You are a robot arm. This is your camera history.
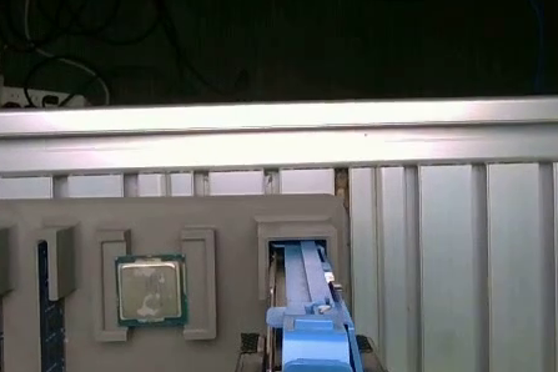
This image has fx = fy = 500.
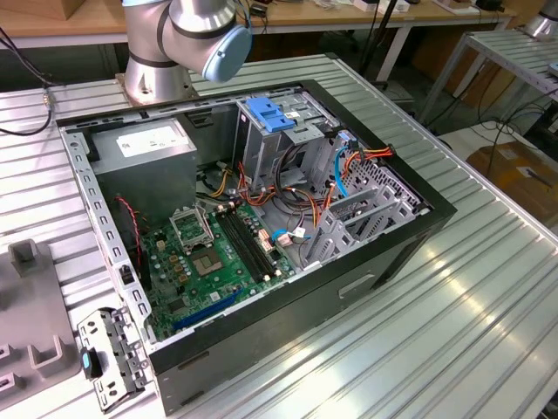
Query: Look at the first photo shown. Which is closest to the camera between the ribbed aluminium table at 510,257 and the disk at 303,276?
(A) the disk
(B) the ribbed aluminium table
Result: (A) the disk
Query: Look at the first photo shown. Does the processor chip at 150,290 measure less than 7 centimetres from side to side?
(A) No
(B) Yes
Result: (B) Yes
